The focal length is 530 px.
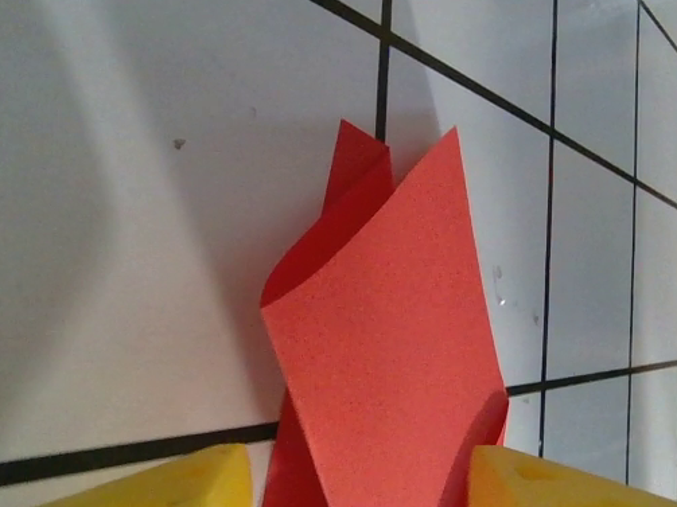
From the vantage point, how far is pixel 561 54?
8.60 inches

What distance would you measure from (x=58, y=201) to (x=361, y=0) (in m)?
0.091

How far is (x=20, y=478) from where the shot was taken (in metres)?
0.081

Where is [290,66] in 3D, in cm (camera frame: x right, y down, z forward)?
(-1.1, -4.2, 12.1)

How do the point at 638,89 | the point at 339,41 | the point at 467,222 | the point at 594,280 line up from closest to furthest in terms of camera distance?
the point at 339,41
the point at 467,222
the point at 594,280
the point at 638,89

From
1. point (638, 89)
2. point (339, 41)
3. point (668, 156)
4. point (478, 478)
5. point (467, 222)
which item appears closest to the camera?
point (478, 478)

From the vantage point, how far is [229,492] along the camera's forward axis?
0.074m

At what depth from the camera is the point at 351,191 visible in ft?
0.428

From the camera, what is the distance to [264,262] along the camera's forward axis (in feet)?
0.375

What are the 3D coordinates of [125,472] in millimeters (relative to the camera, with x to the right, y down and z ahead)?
(-37, 39, 92)

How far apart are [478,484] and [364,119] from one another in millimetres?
91

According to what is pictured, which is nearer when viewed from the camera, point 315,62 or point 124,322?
point 124,322

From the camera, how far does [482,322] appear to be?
164 mm

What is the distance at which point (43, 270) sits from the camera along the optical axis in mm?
85

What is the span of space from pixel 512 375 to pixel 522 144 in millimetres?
84

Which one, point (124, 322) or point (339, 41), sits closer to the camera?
point (124, 322)

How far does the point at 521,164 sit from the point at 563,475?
0.138 metres

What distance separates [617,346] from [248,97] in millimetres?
227

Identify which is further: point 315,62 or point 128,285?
point 315,62

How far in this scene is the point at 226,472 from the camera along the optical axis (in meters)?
0.078

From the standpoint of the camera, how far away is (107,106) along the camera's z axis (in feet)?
0.304

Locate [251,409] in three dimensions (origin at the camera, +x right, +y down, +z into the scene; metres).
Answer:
(-0.018, 0.033, 0.111)

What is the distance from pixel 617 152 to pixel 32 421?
0.883 feet
